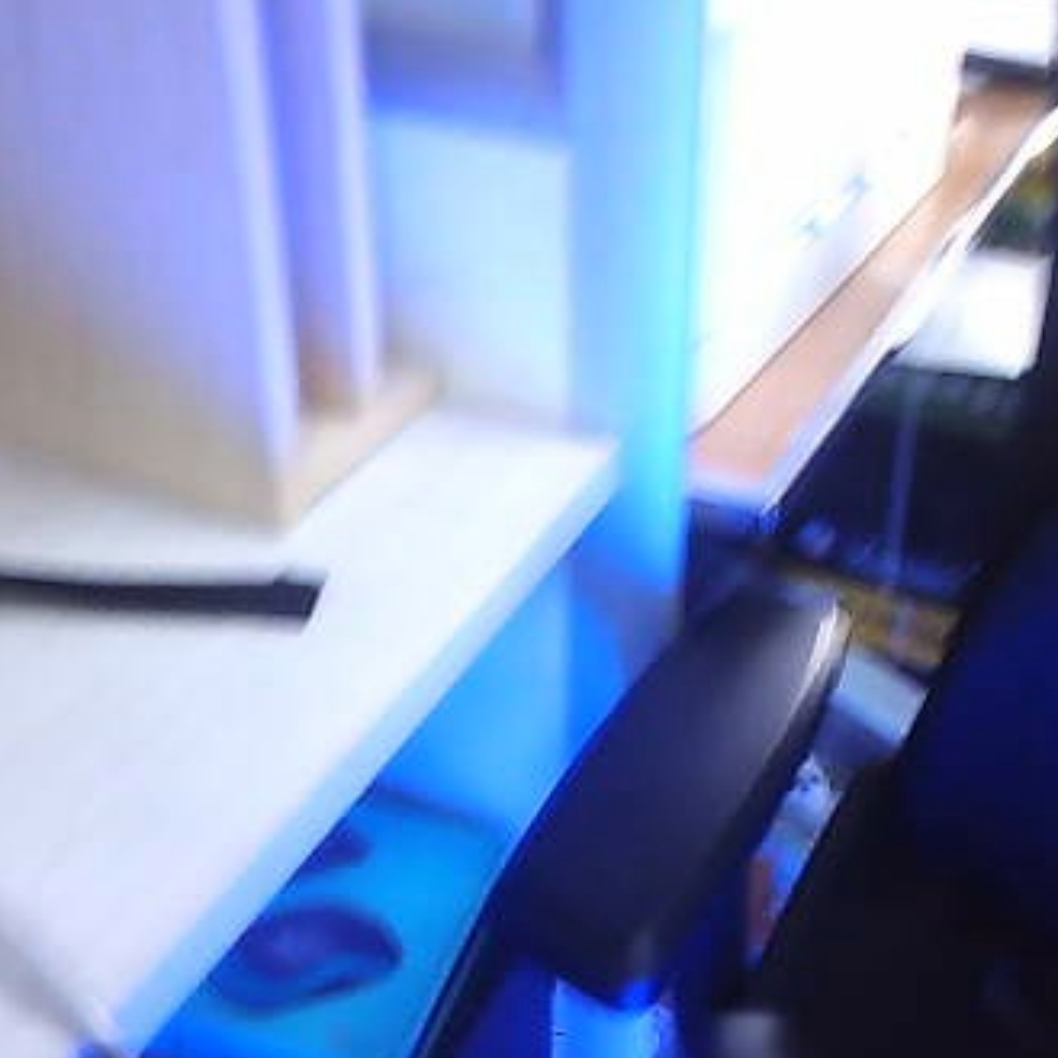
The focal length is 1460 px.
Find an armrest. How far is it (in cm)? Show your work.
Position in the image: (667, 802)
Endpoints: (598, 728), (760, 832)
Apparent size = √((760 − 598)² + (832 − 728)²) = 193 px
Real size ≈ 8.1 cm
Depth = focal length × real size ÷ apparent size = 1460 × 8.1 ÷ 193 = 61.3 cm
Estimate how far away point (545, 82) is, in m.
0.573
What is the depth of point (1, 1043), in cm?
38.1
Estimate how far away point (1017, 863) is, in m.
0.740
